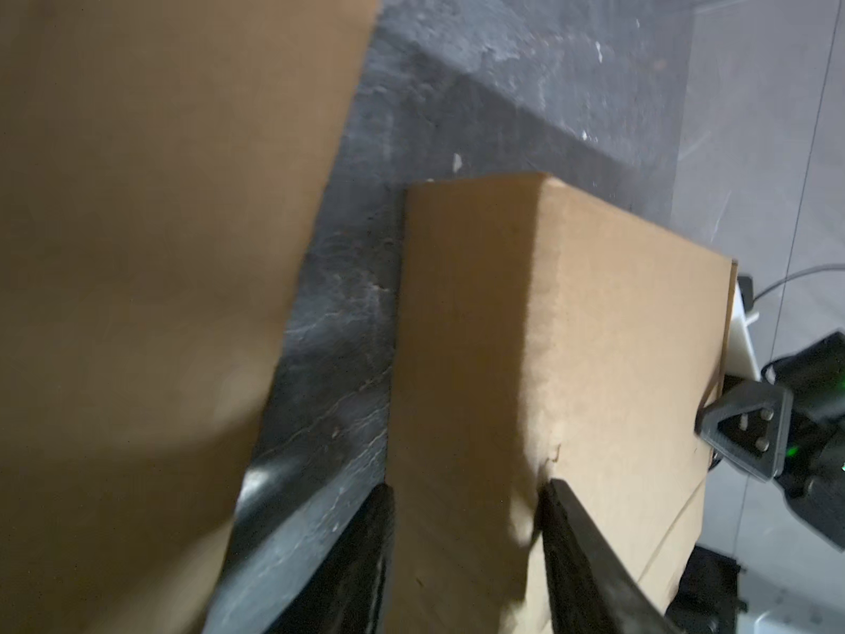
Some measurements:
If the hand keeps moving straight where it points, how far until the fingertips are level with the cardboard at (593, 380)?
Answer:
About 2.5 centimeters
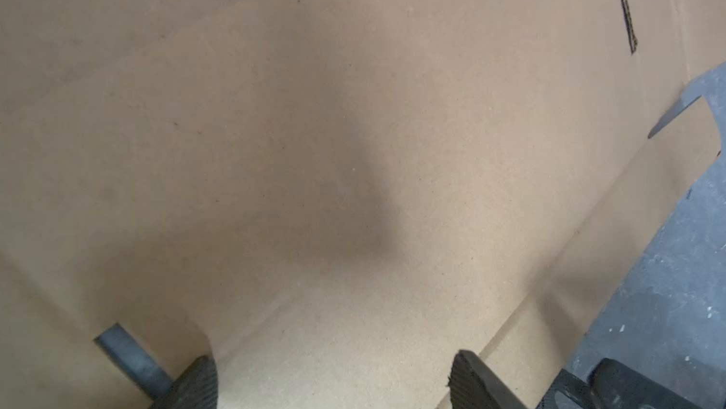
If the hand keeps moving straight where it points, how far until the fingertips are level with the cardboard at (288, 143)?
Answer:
About 3.5 centimeters
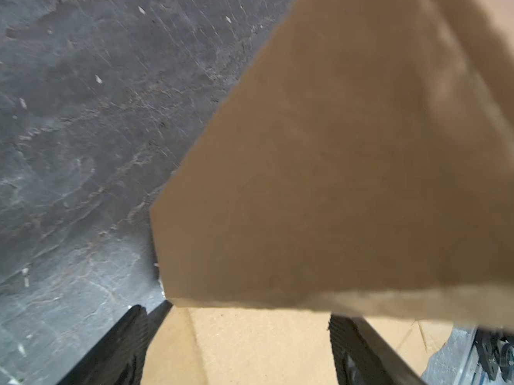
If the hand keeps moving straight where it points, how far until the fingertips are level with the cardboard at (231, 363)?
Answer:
About 4.3 centimeters
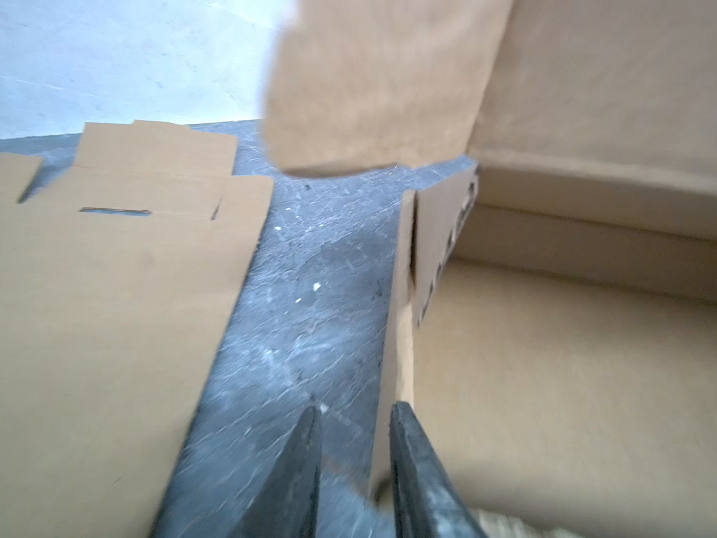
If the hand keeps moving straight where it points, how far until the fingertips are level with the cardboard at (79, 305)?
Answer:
About 9.4 centimeters
